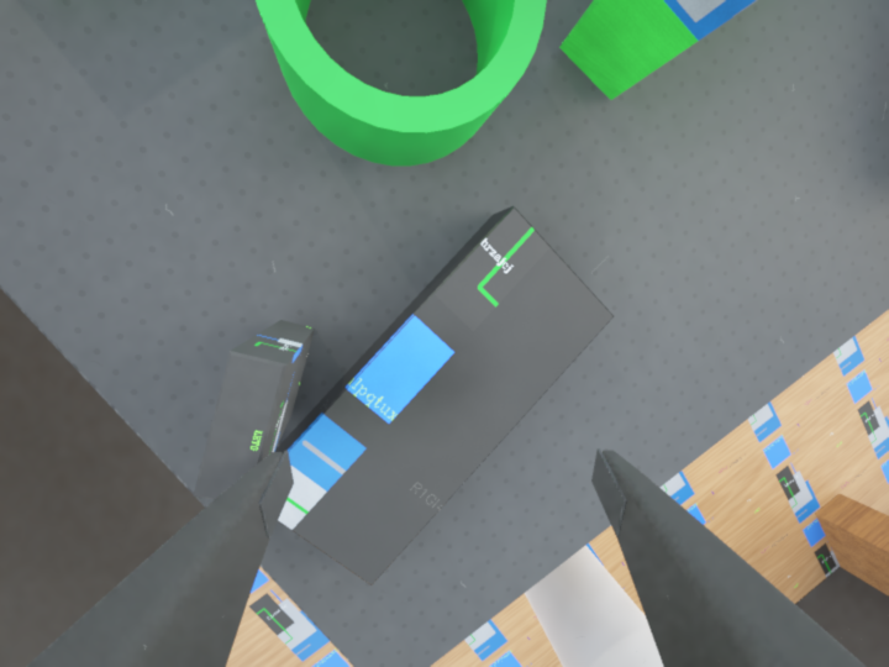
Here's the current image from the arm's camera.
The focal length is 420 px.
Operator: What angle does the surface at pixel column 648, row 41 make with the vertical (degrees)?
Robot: 0
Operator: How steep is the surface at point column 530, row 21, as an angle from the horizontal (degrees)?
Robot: 0
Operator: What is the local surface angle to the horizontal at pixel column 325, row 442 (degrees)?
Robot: 0
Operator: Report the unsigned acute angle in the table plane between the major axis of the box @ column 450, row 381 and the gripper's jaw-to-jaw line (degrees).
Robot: 46
